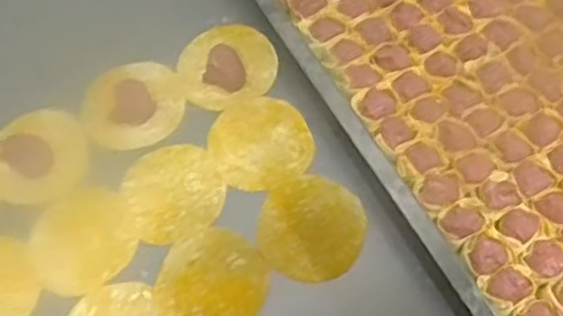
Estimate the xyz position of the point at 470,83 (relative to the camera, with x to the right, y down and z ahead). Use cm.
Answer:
(14.3, -5.6, 54.8)

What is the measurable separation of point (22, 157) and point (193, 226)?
148 mm

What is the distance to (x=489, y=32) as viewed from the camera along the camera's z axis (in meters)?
0.567

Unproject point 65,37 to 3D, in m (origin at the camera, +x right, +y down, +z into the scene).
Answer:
(-0.261, -0.145, 0.918)

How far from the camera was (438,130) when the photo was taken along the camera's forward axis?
0.534 metres

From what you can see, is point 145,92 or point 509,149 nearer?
point 509,149

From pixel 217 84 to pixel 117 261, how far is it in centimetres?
16.4

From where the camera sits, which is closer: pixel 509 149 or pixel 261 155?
pixel 509 149

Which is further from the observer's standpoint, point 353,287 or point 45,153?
point 45,153

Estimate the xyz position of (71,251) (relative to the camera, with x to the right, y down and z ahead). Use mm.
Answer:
(-156, 71, 553)

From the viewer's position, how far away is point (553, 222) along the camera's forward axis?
49.1 cm

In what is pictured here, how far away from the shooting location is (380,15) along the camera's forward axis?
0.588 m

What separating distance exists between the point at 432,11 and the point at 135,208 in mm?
280

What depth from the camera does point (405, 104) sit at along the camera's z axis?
548 millimetres

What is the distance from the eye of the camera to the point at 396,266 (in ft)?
1.717

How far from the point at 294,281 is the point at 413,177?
11.5 centimetres

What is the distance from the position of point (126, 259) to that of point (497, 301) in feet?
0.881

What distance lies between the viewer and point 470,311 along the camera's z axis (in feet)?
1.485

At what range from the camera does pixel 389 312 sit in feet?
1.666

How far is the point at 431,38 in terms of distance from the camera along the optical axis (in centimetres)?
57.1

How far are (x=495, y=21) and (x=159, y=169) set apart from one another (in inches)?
11.31
